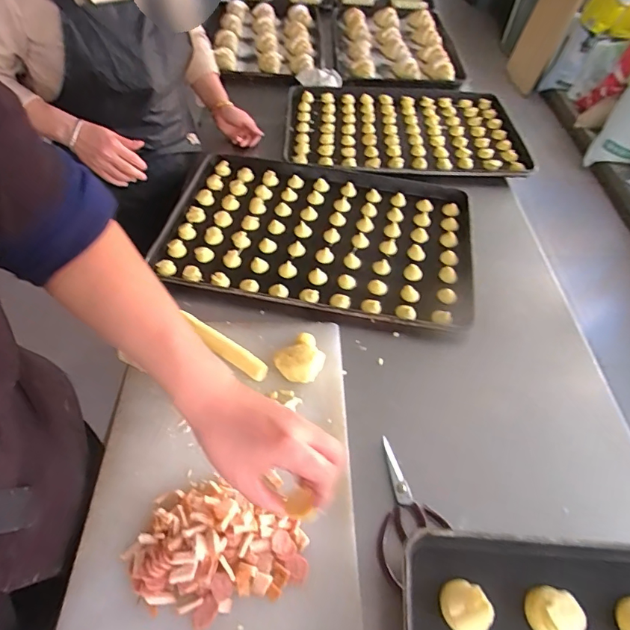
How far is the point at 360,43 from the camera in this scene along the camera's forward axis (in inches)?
58.22

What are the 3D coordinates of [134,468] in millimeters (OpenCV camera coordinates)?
(-239, 203, 568)

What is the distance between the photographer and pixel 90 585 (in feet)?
1.593

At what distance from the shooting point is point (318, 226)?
0.909 m

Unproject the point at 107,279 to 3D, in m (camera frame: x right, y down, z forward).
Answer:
(-0.190, -0.032, 0.393)

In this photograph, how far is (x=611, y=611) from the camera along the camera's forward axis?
1.530 ft

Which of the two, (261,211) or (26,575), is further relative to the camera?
(261,211)

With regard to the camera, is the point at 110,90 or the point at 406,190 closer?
the point at 110,90

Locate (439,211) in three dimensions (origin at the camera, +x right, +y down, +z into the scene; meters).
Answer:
(0.272, -0.228, 0.970)

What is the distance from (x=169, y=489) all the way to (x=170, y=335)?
0.848ft

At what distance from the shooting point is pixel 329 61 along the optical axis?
1.498m

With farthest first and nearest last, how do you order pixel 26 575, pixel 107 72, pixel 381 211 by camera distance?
pixel 381 211
pixel 107 72
pixel 26 575

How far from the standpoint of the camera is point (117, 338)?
0.410 m

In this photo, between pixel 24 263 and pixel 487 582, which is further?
pixel 487 582

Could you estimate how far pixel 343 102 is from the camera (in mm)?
1239

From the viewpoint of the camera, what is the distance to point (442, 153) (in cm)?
112.7

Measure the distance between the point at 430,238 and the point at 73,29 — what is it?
2.455ft

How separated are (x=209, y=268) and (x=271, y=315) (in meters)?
0.156

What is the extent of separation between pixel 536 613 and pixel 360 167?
2.890 feet

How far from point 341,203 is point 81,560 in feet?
2.565

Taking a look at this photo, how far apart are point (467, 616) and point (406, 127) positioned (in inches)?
43.63

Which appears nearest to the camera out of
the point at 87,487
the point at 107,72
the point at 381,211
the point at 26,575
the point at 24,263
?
the point at 24,263

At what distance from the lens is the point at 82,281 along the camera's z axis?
15.48 inches
